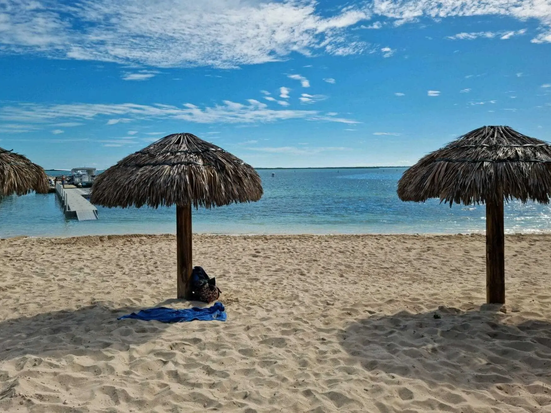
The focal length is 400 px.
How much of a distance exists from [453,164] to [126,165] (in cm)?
403

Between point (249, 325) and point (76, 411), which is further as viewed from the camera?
point (249, 325)

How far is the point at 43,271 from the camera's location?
294 inches

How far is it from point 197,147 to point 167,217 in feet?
58.9

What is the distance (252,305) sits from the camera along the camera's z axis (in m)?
5.36

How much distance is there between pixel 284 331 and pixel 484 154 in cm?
302

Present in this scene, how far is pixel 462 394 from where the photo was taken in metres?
3.09

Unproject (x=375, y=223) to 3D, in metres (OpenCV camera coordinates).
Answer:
(4.95, 0.84, 19.73)

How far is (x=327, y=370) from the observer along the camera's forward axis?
3.54m

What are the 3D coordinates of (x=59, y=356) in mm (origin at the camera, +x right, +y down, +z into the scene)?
(-2007, 1388, 3717)

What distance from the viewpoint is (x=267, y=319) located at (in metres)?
4.85

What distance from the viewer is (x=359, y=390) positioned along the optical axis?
3.19m

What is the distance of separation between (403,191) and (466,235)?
27.0 feet

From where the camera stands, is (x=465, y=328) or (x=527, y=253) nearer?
(x=465, y=328)

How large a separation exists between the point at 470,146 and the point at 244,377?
3605mm

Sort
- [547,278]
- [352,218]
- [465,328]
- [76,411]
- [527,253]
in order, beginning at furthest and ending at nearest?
[352,218] > [527,253] > [547,278] > [465,328] > [76,411]

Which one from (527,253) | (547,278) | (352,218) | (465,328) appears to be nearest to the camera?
(465,328)

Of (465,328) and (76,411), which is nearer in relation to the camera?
(76,411)

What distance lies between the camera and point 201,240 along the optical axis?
11.7m

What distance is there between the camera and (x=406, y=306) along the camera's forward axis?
5.23 m

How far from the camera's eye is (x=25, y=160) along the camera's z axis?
662 centimetres

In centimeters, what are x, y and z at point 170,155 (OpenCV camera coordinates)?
(-131, -63, 499)

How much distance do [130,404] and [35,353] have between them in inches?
55.5
